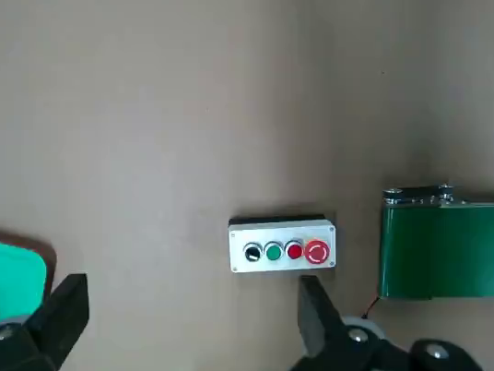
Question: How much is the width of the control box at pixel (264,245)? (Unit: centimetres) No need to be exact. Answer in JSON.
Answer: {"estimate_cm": 8}

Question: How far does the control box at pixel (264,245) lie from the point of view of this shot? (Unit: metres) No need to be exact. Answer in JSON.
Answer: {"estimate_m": 0.57}

